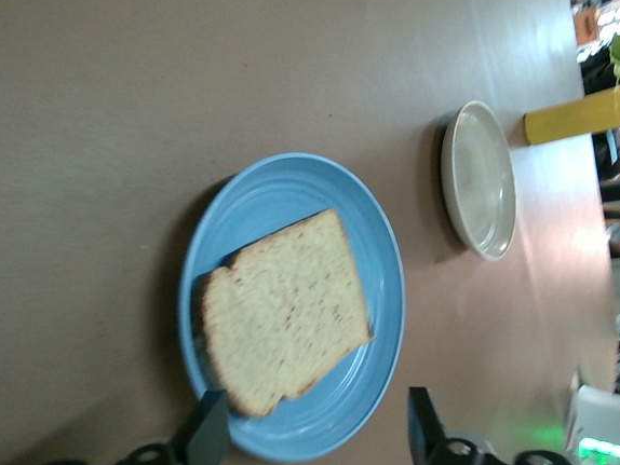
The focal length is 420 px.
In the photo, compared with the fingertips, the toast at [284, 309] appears higher.
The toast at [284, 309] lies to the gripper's left.
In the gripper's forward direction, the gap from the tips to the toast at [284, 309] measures 10.2 cm.
